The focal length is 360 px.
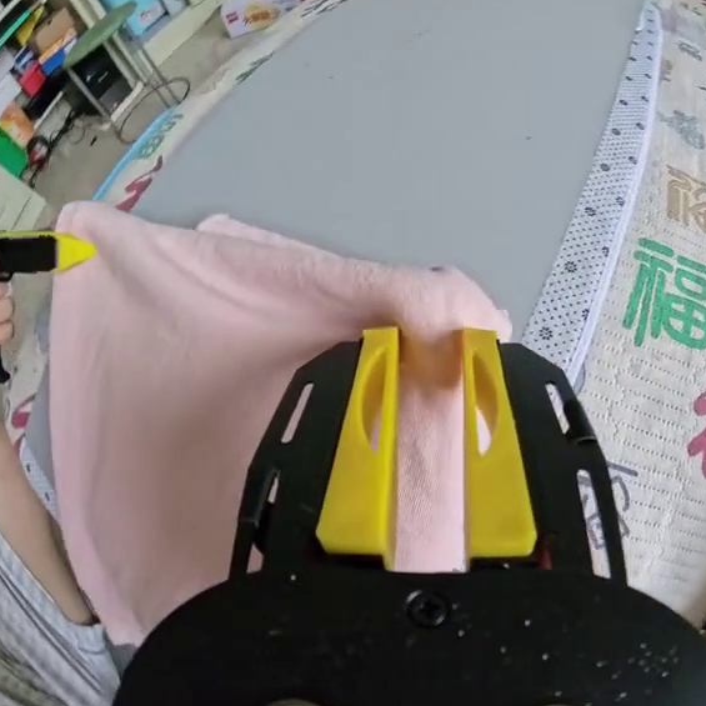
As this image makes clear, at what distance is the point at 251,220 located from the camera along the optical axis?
0.32 meters

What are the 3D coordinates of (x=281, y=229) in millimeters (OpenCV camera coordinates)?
(-67, -109, 309)

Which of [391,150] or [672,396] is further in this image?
[391,150]

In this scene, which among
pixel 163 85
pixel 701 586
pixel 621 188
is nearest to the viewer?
pixel 701 586

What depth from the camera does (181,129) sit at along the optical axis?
0.45 m

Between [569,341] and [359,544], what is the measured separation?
244 mm

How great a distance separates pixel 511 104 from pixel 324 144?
0.21 m

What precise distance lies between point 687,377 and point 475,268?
0.22 m

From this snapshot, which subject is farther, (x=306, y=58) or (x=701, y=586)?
(x=306, y=58)

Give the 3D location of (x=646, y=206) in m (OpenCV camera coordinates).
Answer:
(0.290, -0.152, 0.258)

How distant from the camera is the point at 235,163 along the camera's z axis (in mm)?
360

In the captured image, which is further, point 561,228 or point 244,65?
point 244,65

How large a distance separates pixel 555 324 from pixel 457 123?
23.0 centimetres

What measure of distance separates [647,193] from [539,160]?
13.1 centimetres

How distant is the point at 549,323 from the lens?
24.3cm

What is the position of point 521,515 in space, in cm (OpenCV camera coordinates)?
(3.1, 3.2, 5.9)

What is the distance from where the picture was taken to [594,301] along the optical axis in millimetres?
244

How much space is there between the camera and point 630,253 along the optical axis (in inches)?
9.96

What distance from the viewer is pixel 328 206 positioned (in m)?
0.31

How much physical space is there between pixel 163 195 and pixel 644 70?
2.202 ft

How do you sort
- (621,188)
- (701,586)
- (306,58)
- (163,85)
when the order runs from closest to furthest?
(701,586) → (621,188) → (306,58) → (163,85)

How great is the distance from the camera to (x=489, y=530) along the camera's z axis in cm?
5.9

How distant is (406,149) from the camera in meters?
0.31
